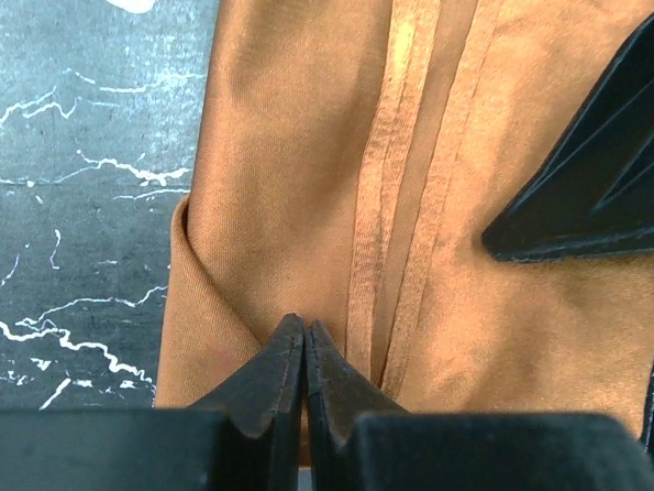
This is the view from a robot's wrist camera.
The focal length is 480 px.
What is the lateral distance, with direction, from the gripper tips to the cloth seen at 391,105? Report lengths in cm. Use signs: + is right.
2.8
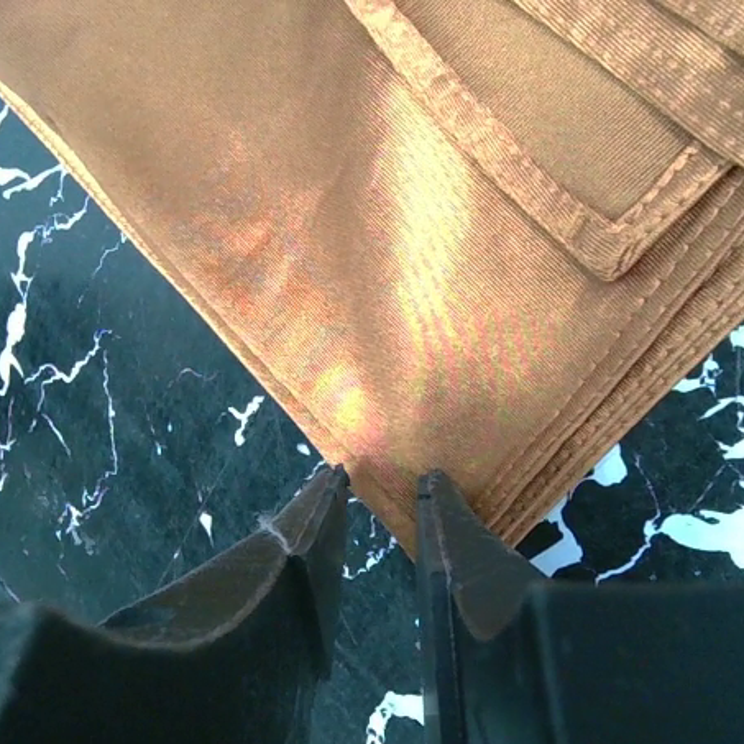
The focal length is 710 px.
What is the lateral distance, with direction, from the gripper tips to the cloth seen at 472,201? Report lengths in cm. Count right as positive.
1.9
